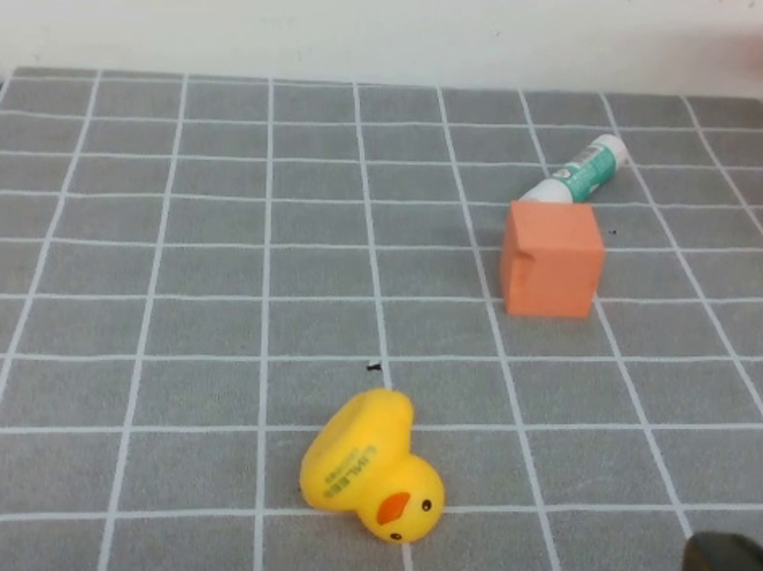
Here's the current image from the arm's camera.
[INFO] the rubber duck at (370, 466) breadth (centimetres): 4.5
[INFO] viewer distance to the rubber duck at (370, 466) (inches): 11.7
